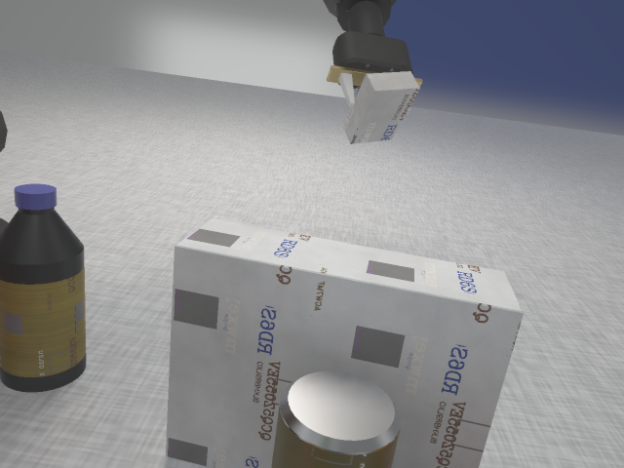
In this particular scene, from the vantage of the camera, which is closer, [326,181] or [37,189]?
[37,189]

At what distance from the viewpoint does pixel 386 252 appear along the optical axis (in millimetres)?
369

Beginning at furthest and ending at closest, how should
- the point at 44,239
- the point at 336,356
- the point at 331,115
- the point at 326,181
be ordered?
the point at 331,115 → the point at 326,181 → the point at 44,239 → the point at 336,356

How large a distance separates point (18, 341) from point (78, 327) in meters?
0.046

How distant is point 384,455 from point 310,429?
0.040m

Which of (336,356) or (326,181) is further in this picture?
(326,181)

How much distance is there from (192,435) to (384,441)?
17.5 centimetres

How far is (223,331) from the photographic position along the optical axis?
343 mm

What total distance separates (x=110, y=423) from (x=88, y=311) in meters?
0.191

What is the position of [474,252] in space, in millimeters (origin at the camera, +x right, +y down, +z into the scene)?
(294, 33, 933)

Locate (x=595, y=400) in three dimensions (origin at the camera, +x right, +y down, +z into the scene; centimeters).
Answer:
(29.2, 17.1, 53.0)

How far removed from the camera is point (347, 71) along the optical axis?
0.671m

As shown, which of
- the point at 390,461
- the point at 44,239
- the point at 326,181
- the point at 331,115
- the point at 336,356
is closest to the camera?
the point at 390,461

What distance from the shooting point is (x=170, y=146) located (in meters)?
1.485

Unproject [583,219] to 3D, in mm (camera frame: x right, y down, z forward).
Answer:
(674, -35, 1278)

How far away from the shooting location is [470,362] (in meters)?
0.317

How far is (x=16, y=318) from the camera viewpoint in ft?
1.347

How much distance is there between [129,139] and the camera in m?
1.504

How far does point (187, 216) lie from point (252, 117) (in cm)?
152.3

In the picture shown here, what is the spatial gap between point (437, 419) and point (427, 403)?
1.4 centimetres

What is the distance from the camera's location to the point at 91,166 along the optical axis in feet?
3.819

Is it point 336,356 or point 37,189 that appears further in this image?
point 37,189

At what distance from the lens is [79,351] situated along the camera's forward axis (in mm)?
454
